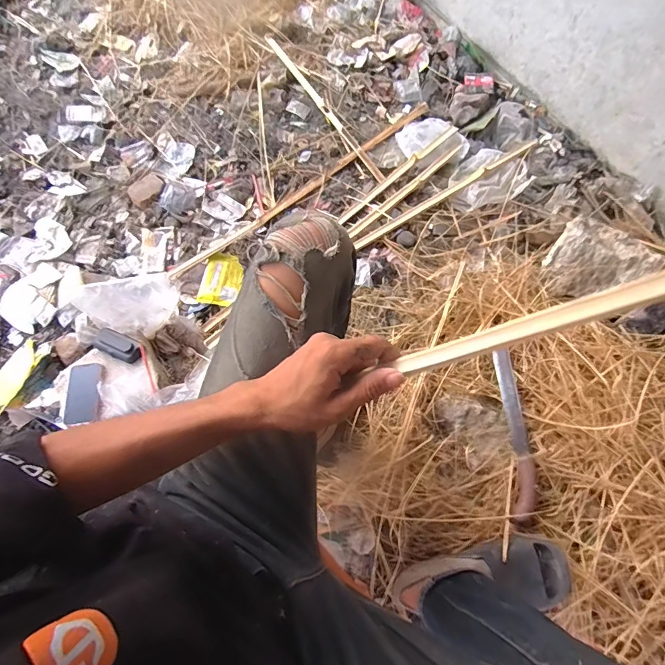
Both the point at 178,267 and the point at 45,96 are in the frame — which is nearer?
the point at 178,267

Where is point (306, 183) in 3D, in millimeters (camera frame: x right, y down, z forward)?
(-73, -422, 1098)

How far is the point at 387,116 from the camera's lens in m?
1.204

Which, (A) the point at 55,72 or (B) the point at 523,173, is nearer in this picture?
(B) the point at 523,173

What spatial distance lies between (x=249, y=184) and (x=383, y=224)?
40.0cm

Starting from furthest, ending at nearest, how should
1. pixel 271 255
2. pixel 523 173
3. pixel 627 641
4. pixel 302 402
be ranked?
pixel 523 173 → pixel 627 641 → pixel 271 255 → pixel 302 402

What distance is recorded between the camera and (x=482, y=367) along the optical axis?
884mm

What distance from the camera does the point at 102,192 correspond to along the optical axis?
108.7cm

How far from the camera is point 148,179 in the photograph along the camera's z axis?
1.099m

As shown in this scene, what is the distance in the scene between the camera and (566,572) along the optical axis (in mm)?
674

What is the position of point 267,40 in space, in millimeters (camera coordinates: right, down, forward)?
(-209, -934, 1243)

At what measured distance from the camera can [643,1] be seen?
32.00 inches

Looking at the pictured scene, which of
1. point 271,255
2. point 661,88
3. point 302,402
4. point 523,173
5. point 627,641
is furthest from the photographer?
point 523,173

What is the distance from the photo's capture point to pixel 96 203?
42.28 inches

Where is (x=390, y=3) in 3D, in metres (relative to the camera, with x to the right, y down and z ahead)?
(0.201, -1.141, 1.344)

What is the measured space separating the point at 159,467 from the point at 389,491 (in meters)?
0.517

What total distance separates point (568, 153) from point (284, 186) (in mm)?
787

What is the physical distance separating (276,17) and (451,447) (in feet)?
4.714

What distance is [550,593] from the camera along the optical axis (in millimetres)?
675

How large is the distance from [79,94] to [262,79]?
563 millimetres

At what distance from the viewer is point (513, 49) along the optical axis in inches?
44.07

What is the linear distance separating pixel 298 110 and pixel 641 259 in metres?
1.007
